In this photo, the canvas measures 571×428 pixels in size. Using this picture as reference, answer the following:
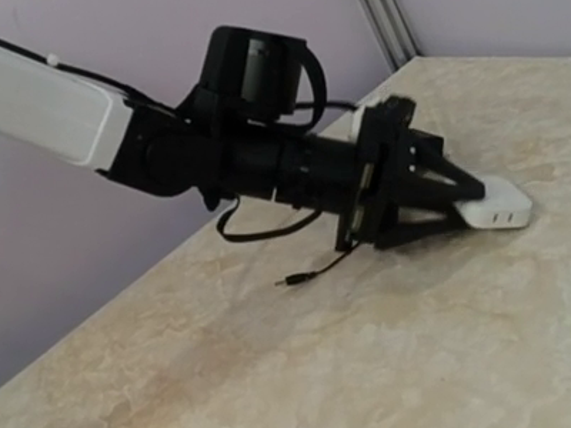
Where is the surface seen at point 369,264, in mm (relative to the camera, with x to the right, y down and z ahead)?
(70, 42, 608)

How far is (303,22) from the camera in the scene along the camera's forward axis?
891mm

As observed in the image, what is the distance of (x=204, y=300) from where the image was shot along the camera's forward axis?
0.68 metres

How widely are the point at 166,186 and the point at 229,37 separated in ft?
0.38

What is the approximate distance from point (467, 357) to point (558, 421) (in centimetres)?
8.6

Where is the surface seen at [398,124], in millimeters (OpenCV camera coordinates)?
(86, -67, 545)

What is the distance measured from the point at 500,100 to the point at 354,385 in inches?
14.83

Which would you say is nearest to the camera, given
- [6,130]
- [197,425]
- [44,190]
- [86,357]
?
[6,130]

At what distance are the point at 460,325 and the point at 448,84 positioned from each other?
39.9cm

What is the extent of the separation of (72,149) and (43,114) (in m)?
0.03

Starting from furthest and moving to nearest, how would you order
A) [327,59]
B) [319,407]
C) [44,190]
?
[327,59]
[44,190]
[319,407]

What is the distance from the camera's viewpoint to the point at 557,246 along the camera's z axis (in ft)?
1.69

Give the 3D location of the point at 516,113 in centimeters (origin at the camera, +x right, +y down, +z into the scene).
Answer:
(22.7, -9.7, 69.8)

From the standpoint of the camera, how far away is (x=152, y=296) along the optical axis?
28.83 inches

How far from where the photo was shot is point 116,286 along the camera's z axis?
81.7cm

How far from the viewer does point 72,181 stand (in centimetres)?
76.6

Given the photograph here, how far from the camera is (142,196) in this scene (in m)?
0.81

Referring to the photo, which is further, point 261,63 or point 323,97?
point 323,97

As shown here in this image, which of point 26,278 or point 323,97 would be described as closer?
point 323,97

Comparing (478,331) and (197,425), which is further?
(197,425)

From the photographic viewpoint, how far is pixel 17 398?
2.228 feet

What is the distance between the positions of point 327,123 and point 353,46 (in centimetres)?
10.9

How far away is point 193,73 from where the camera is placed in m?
0.82
